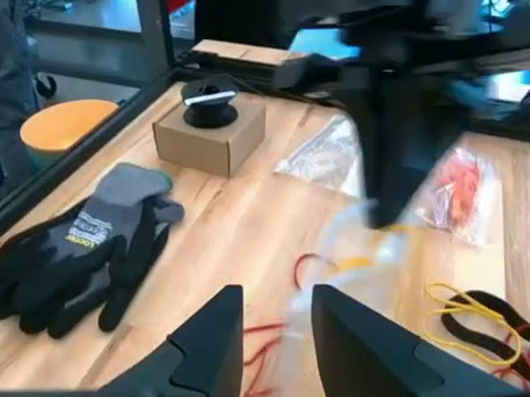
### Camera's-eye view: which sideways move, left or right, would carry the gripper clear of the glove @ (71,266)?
Right

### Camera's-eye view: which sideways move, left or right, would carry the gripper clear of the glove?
Right

